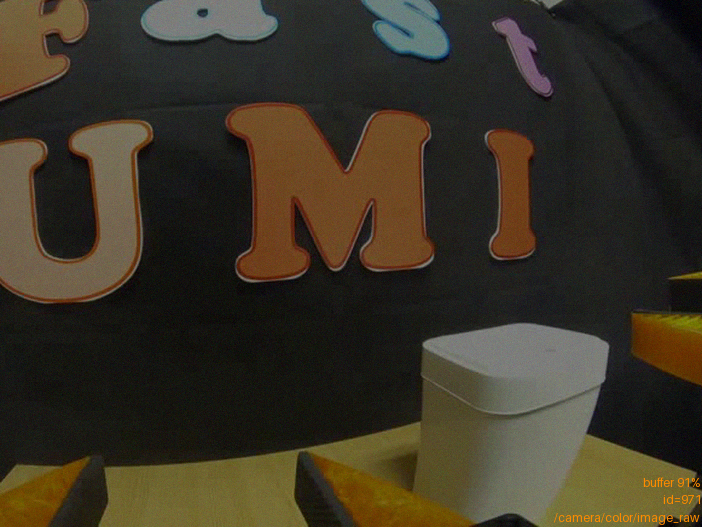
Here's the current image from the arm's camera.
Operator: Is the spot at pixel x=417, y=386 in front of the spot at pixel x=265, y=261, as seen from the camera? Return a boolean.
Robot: false
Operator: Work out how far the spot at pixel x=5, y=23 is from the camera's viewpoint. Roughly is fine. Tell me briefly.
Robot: The spot at pixel x=5, y=23 lies at roughly 44cm from the camera.
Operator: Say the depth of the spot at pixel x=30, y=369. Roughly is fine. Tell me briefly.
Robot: From the lens, the spot at pixel x=30, y=369 is about 50cm away.
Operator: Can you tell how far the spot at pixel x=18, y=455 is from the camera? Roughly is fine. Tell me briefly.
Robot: Looking through the camera, the spot at pixel x=18, y=455 is about 47cm away.
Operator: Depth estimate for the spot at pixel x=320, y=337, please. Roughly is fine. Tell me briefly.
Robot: The spot at pixel x=320, y=337 sits 72cm from the camera.
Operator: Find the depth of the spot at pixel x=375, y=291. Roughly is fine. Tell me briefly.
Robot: The z-distance from the camera to the spot at pixel x=375, y=291 is 76cm.
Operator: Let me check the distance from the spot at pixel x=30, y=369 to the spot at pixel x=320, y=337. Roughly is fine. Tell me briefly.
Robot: Going straight from the spot at pixel x=30, y=369 to the spot at pixel x=320, y=337 covers 57cm.
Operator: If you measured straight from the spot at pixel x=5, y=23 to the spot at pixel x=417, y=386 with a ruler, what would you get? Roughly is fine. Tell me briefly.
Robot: The distance from the spot at pixel x=5, y=23 to the spot at pixel x=417, y=386 is 130cm.
